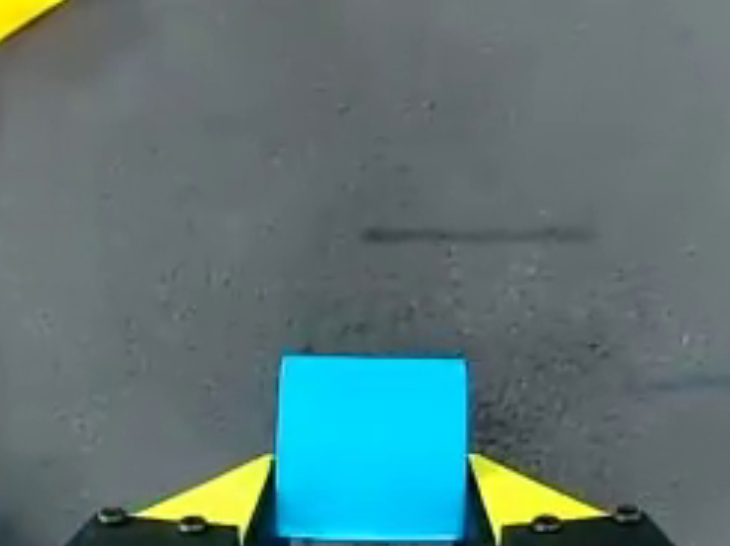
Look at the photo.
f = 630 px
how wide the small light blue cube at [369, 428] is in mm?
29
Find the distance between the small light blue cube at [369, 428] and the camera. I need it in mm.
94
